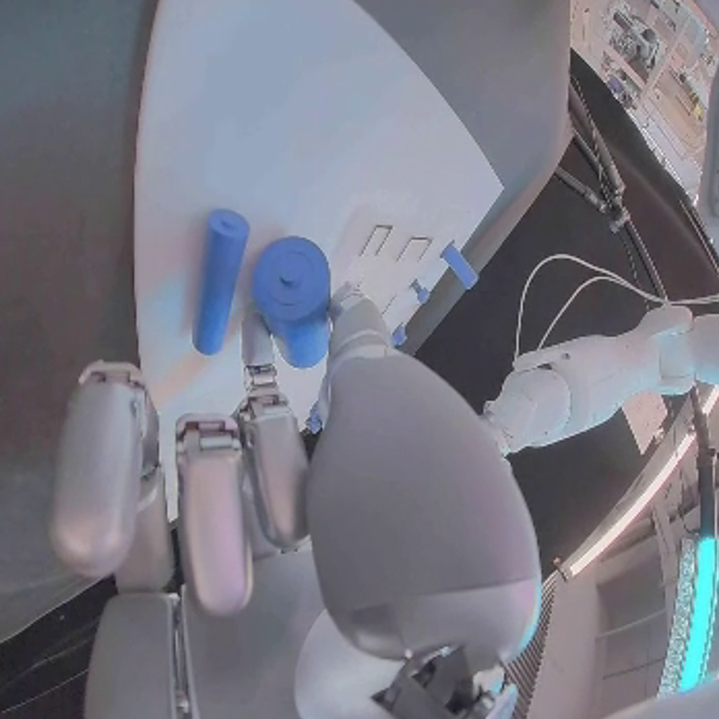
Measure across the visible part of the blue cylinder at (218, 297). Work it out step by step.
True span ≈ 4.9 cm
Edge pixels: (211, 355), (230, 211)
Span in the image = sqrt((230 - 211)^2 + (355 - 211)^2) = 145 px
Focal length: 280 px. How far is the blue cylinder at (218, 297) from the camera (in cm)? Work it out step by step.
Depth = focal length * true span / span in the image = 280 * 4.9 / 145 = 9.5 cm
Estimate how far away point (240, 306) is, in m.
0.131
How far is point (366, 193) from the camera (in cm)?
13.0
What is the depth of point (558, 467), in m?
0.819
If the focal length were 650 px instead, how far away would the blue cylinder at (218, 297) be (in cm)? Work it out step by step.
Depth = focal length * true span / span in the image = 650 * 4.9 / 145 = 22.0 cm
